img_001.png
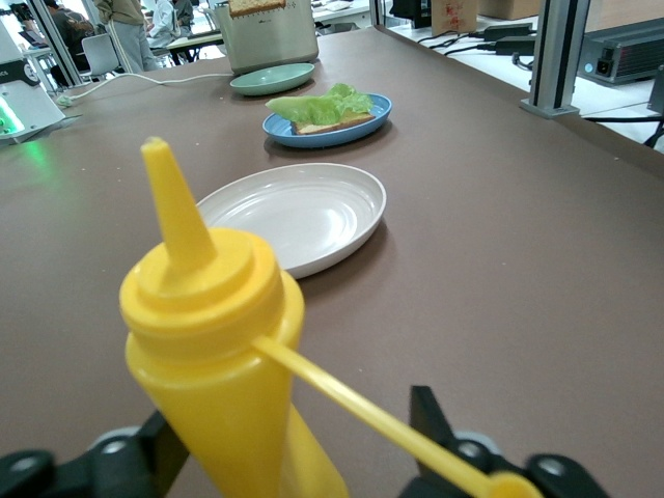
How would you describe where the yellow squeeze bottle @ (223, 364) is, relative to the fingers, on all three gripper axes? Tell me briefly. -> To get to the yellow squeeze bottle @ (223, 364): 2 cm left, 4 cm up and 7 cm back.
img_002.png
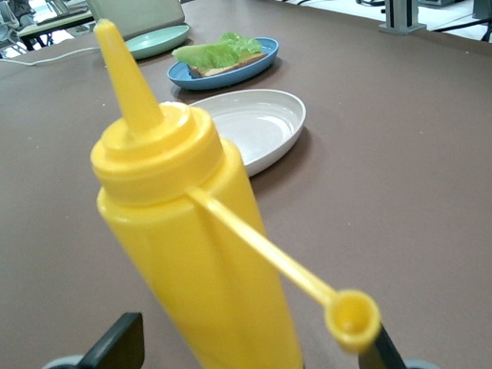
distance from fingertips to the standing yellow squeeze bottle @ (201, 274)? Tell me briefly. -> My estimate: 6 cm.
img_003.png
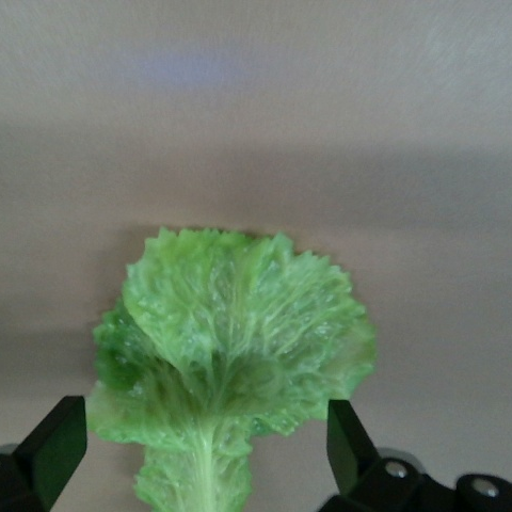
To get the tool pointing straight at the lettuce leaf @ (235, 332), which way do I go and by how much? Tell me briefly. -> It needs 1 cm right and 3 cm up.
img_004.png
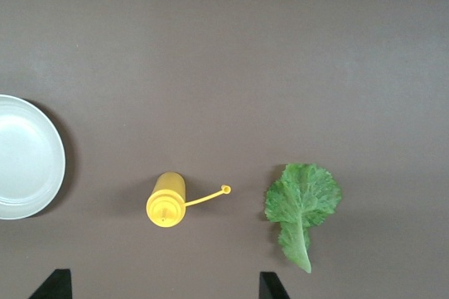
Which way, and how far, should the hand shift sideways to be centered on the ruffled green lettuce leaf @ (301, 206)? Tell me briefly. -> 19 cm right, approximately.
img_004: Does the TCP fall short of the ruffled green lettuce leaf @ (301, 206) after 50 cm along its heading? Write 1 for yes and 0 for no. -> 0
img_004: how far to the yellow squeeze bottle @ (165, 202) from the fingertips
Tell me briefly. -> Looks like 22 cm.
